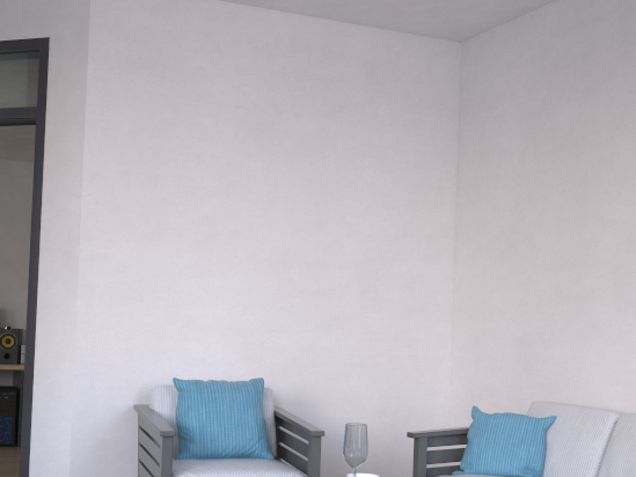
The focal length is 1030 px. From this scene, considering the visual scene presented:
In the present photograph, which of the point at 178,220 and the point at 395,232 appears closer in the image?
the point at 178,220

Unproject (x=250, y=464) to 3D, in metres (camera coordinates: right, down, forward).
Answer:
(-0.33, 1.11, 4.98)

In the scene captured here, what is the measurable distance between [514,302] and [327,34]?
1.91m

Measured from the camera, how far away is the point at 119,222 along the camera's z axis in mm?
5512

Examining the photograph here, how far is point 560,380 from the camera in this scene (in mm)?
5295

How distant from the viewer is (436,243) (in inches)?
248

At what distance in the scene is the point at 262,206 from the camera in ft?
19.2

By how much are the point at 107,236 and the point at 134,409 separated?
0.93m

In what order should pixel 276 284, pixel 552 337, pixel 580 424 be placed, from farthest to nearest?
pixel 276 284 > pixel 552 337 > pixel 580 424

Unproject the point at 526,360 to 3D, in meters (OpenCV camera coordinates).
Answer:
(1.14, 0.67, 5.58)

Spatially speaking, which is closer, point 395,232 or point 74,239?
point 74,239

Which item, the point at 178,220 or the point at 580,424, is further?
the point at 178,220

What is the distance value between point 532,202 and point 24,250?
5.95 m

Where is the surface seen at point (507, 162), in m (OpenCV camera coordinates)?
(1.09, -0.43, 5.89)

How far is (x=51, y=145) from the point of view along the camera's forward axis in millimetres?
5537

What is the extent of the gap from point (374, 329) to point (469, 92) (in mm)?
1570

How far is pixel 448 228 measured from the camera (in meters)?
6.34

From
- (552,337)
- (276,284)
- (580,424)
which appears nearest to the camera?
(580,424)

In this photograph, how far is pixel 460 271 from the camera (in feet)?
20.6

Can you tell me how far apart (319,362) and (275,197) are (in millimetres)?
989

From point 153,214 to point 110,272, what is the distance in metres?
0.39

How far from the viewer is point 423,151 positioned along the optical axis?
6300 millimetres

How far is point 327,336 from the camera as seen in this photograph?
19.6 feet
